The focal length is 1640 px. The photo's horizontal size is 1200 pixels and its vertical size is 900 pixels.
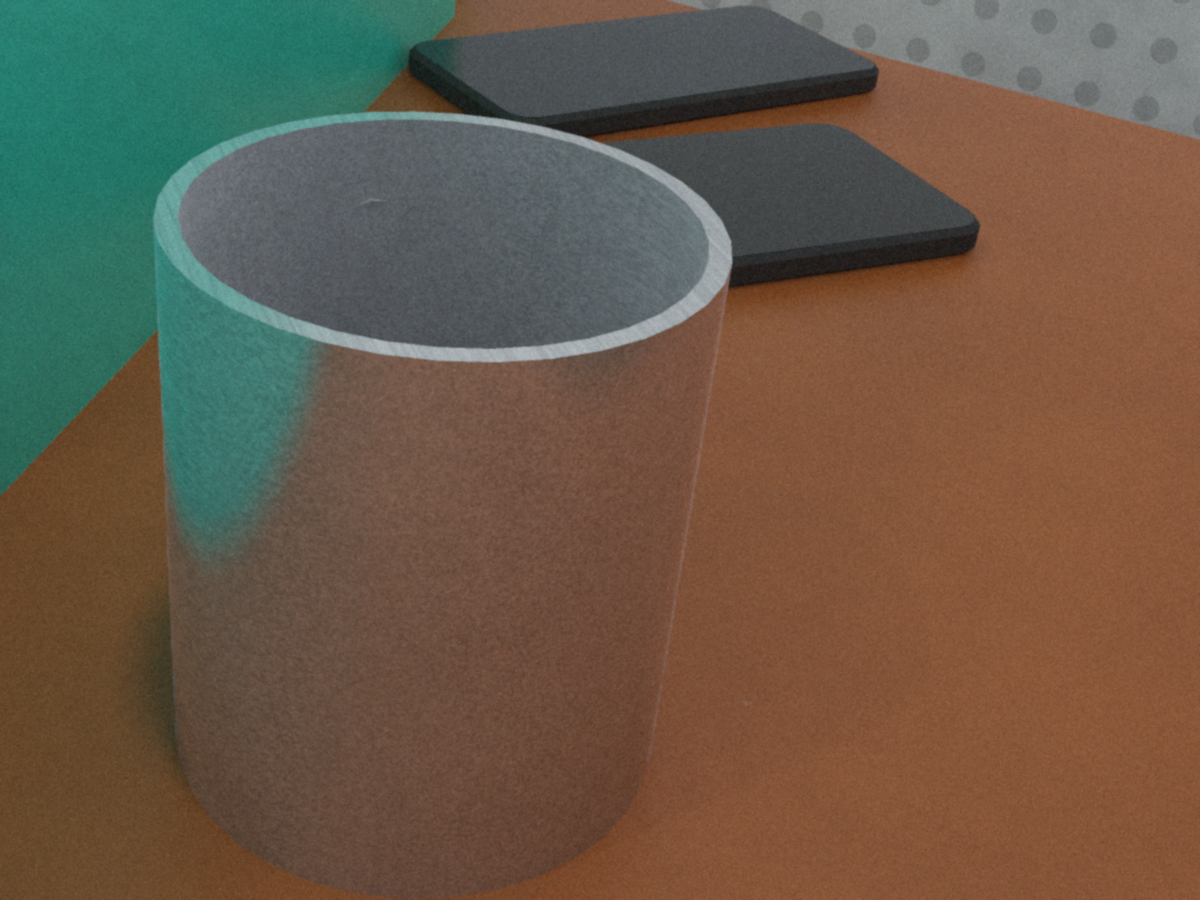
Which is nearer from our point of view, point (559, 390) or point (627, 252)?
point (559, 390)

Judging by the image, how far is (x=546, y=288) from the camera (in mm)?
256

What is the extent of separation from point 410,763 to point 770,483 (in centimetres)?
13.4

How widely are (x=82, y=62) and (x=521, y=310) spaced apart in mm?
103

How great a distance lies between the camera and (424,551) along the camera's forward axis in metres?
0.198

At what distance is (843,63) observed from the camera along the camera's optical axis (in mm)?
533

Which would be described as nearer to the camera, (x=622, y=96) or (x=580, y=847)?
(x=580, y=847)

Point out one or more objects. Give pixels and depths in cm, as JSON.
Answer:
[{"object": "phone", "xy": [641, 70], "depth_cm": 50.6}]

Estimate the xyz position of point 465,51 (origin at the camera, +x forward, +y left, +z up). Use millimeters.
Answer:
(504, 41, 122)

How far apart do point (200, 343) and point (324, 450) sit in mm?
20

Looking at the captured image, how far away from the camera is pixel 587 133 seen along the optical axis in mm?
475

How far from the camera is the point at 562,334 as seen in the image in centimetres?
25.8

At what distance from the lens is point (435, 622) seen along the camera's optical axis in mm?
204

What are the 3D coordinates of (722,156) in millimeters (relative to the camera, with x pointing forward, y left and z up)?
(454, -34, 81)

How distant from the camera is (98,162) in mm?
313

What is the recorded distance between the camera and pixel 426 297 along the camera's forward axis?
26.0 centimetres

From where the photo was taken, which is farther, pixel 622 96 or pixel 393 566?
pixel 622 96

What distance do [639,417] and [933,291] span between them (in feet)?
0.760
